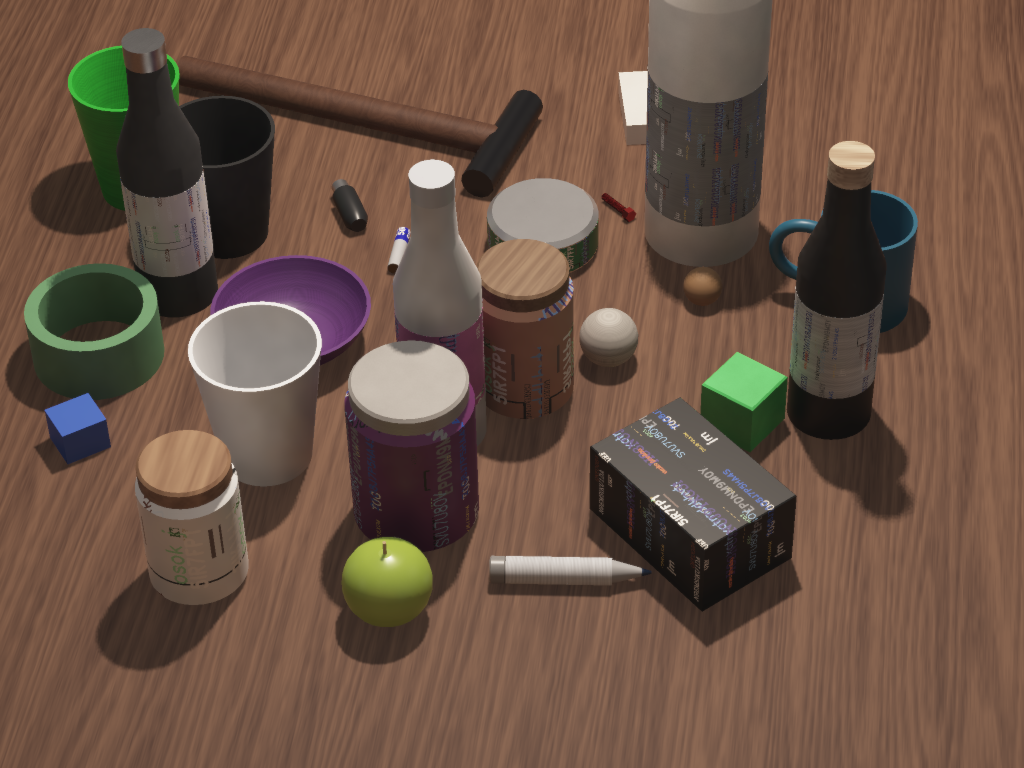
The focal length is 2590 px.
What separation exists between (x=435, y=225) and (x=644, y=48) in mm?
534

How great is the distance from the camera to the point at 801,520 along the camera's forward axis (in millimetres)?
1770

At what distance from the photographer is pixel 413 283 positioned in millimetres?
1724

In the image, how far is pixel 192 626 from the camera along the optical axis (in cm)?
171.0

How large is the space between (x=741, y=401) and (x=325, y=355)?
0.985 ft

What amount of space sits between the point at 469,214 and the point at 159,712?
1.747 feet

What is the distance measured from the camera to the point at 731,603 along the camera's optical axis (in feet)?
5.63

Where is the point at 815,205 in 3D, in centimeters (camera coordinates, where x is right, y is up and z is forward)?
(23.6, 13.9, 201.7)

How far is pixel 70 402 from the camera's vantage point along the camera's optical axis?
1.83 meters

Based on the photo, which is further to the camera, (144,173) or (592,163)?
(592,163)

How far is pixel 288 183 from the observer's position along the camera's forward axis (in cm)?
204.9

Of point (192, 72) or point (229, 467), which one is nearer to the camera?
point (229, 467)

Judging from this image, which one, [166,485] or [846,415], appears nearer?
[166,485]

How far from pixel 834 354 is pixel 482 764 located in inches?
15.07

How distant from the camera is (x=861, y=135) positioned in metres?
2.08

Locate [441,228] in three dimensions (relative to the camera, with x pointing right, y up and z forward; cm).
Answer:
(-4.6, 10.2, 169.8)

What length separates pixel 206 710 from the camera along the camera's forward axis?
1.66 m
